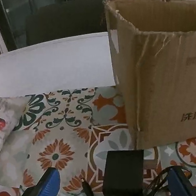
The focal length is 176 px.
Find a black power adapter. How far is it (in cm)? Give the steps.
Pixel: (123, 173)
Opposite edges: (104, 174), (143, 175)
Apparent size = sqrt((143 - 104)^2 + (175 - 174)^2) = 39 px
Real size ≈ 4.1 cm
Depth = focal length * real size / apparent size = 176 * 4.1 / 39 = 18.5 cm
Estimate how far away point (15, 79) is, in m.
0.386
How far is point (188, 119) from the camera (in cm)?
18.5
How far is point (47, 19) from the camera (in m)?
0.530
